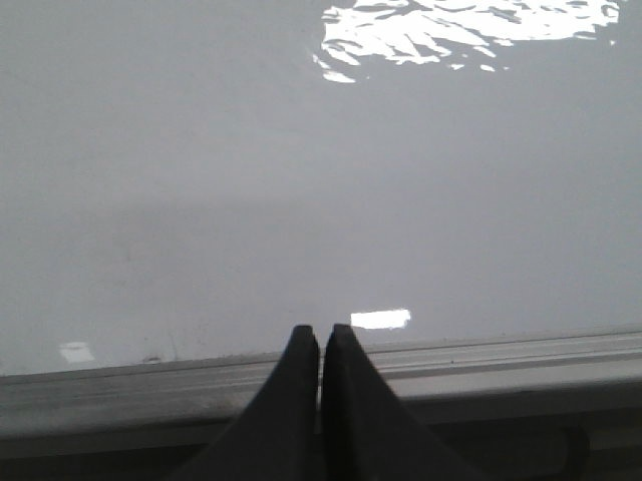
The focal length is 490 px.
Prompt: Using depth, how far is the spot at pixel (243, 137) from the spot at pixel (575, 225)?
Response: 123 millimeters.

Prompt: So how far away from us is the spot at pixel (420, 112) in this picture?
Response: 184 millimeters.

Prompt: How much distance lies between the spot at pixel (297, 54) and the spot at pixel (104, 418), point to point?
Response: 143 millimeters.

Prompt: How far does the spot at pixel (297, 54) lie from the point of view of this shot?
Response: 184 millimeters.

Prompt: From this vantage point, how far off is the spot at pixel (243, 137)?
Response: 180 millimeters.

Prompt: Give me the depth of the spot at pixel (104, 418).
Response: 166 millimeters.

Prompt: Estimate the camera's range to the spot at pixel (120, 237).
Response: 177 millimeters.

